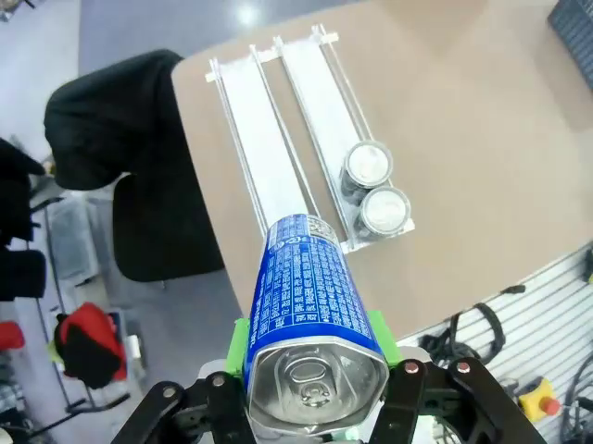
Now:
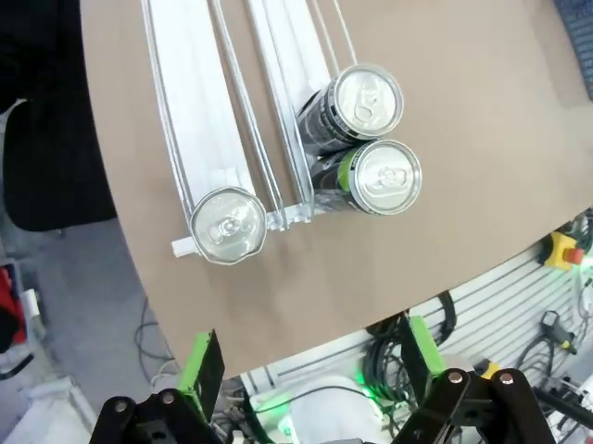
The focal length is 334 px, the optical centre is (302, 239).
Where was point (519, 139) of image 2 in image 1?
[530, 168]
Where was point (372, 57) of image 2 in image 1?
[394, 126]
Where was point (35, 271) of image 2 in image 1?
[138, 320]
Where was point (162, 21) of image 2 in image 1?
[240, 118]
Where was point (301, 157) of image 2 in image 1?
[346, 208]
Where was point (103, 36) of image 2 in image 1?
[199, 130]
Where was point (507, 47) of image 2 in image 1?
[510, 90]
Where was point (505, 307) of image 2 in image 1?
[554, 325]
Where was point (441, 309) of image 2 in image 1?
[490, 329]
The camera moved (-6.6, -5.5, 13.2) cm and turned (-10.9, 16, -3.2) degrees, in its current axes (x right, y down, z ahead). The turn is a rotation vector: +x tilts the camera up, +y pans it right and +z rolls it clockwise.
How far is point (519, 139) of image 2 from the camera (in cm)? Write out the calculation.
Match in image 1: (530, 168)
Lens distortion: too large to triangulate
Estimated depth ≈ 42.9 cm
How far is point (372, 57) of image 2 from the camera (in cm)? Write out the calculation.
Match in image 1: (394, 126)
Lens distortion: too large to triangulate
Estimated depth ≈ 36.3 cm
